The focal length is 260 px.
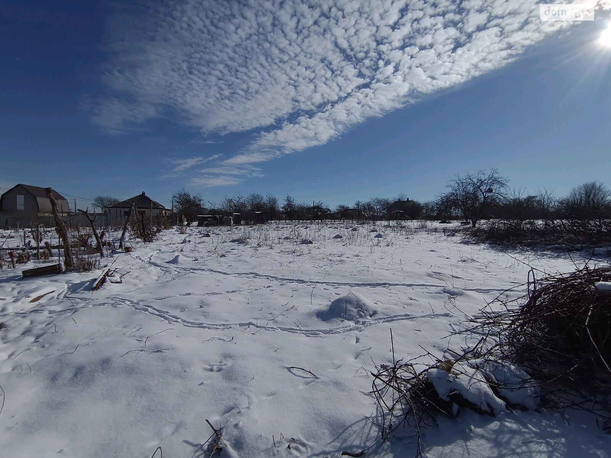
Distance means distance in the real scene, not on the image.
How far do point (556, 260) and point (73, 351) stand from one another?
28.8 feet

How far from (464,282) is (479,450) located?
342cm

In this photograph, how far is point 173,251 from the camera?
26.4 feet

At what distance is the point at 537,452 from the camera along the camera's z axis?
1.38 meters

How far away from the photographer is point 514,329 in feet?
6.97

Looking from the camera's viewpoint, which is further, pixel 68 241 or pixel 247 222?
pixel 247 222

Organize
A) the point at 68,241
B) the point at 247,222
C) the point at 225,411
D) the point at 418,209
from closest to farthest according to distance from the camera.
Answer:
the point at 225,411, the point at 68,241, the point at 247,222, the point at 418,209

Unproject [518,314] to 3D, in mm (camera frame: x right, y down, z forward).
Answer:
(1792, 719, 2186)

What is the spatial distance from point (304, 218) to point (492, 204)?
1752 centimetres

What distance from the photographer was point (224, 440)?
1524 millimetres

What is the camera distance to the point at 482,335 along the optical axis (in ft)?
7.95

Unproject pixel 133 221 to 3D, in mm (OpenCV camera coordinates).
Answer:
(-7145, -324, 10758)

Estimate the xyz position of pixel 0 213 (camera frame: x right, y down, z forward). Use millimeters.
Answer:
(-34745, -1719, 29578)

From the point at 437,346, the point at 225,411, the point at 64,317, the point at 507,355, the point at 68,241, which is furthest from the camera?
the point at 68,241

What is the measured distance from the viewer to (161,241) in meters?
10.5

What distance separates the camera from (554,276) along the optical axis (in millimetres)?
2324

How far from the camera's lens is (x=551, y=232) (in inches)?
311

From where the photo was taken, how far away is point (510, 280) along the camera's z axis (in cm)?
442

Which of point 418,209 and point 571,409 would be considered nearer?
point 571,409

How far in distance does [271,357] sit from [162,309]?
1956 mm

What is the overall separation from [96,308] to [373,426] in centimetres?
368

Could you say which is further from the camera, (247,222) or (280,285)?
(247,222)

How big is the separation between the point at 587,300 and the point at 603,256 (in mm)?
6479
